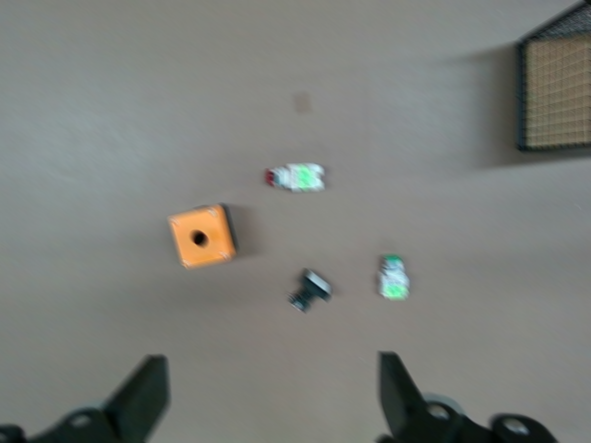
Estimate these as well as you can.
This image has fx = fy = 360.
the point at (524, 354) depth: 59.4 centimetres.
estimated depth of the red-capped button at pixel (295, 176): 53.3 centimetres.
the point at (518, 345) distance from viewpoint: 59.2 centimetres.
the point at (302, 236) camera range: 57.5 centimetres.
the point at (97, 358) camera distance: 62.7 centimetres.
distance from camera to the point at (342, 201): 56.2 centimetres.
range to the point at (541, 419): 61.4 centimetres.
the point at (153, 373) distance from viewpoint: 13.6 centimetres.
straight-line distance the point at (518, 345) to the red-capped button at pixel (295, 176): 46.5 centimetres.
